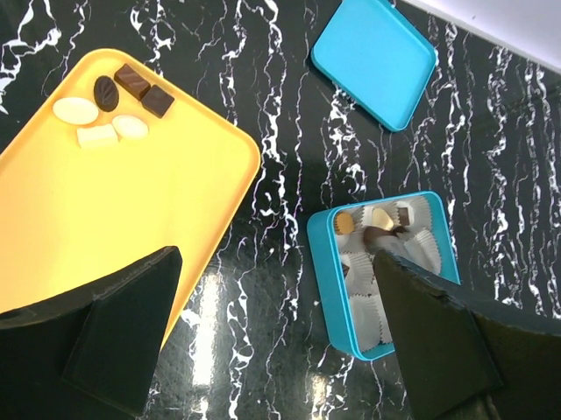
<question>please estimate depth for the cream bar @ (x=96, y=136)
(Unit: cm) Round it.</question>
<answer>35 cm</answer>
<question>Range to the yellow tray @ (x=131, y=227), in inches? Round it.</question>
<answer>14 in</answer>
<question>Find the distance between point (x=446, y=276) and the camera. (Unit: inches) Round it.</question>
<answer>19 in</answer>
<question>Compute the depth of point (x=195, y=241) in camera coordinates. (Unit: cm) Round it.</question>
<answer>39 cm</answer>
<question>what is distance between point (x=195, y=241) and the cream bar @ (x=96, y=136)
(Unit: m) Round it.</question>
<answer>0.15 m</answer>
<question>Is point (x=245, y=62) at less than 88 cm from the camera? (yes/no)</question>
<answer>yes</answer>
